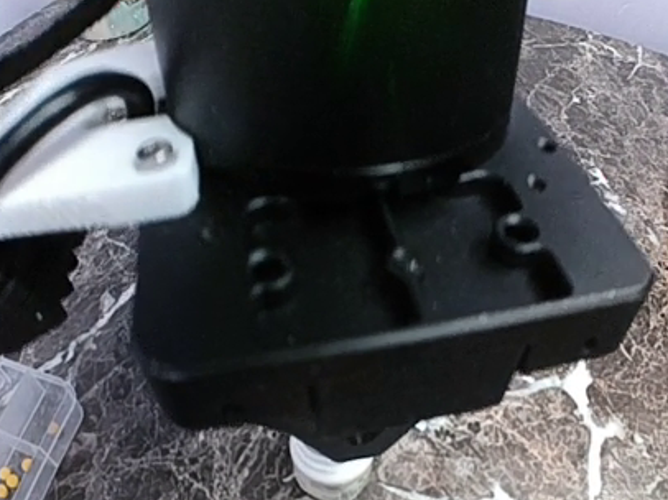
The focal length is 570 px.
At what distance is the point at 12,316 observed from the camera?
9.1 centimetres

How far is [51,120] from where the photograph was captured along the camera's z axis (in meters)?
0.07

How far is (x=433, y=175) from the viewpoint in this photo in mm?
74

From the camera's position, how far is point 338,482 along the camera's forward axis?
7.04 inches

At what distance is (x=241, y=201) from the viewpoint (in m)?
0.07

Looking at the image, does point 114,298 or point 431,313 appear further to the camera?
point 114,298

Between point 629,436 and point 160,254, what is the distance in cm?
22.5

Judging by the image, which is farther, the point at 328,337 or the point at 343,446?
the point at 343,446

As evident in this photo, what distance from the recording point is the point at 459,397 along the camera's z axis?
0.228ft

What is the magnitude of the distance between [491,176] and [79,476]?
20.5 cm

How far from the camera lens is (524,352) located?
0.07m

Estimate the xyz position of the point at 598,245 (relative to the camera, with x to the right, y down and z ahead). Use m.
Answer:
(0.034, -0.001, 0.067)

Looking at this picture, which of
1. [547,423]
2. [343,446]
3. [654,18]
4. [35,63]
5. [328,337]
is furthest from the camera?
[654,18]

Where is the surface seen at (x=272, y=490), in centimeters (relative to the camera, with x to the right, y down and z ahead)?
(-2.3, 9.2, 20.2)

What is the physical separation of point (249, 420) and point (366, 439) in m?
0.08

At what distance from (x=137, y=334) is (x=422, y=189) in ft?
0.13

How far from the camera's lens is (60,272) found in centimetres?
10.0

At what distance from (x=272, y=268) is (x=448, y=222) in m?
0.02

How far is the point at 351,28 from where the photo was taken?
2.32 inches

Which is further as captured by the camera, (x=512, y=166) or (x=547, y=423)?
(x=547, y=423)

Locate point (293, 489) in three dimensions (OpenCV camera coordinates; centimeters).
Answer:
(-1.5, 9.1, 20.2)

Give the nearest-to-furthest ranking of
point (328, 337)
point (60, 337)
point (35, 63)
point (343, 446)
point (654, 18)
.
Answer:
point (328, 337) → point (35, 63) → point (343, 446) → point (60, 337) → point (654, 18)
